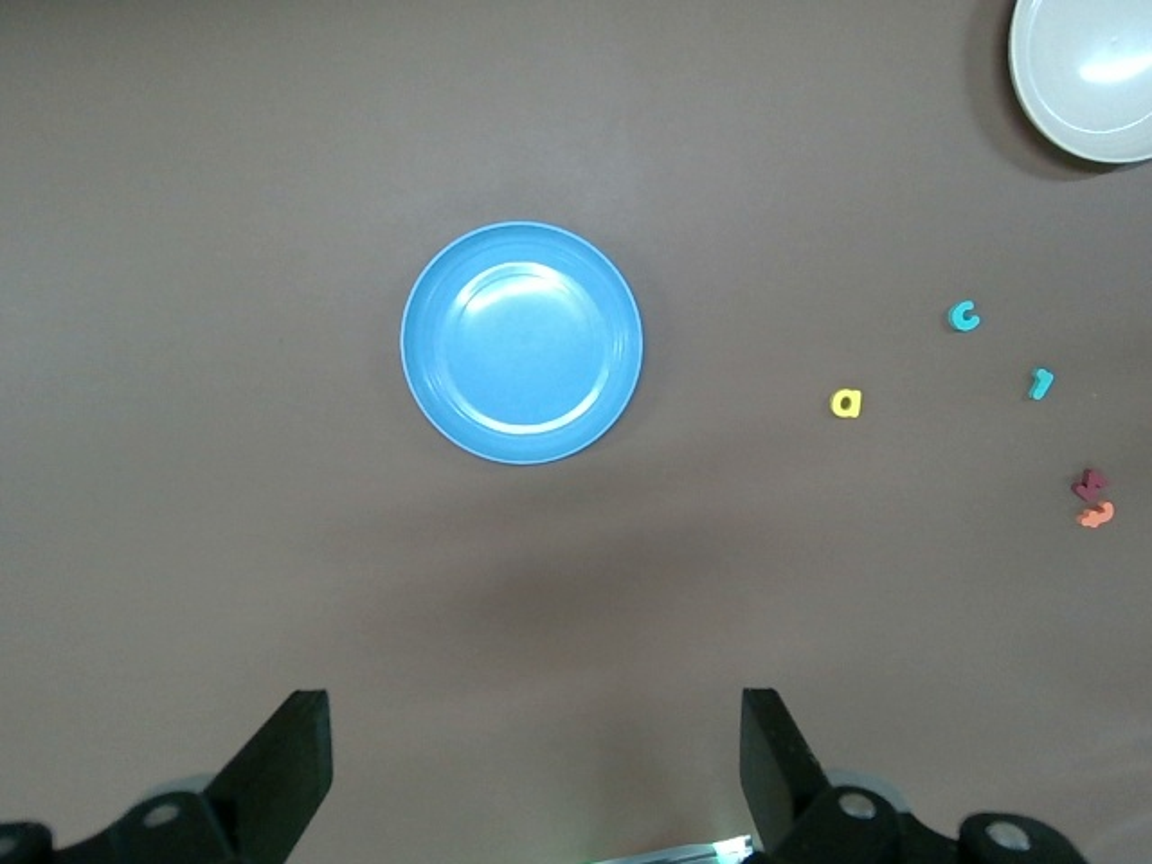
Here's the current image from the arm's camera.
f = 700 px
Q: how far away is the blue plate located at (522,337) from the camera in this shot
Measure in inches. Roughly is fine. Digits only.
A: 23
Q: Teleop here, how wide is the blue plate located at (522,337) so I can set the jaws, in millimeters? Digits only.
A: 196
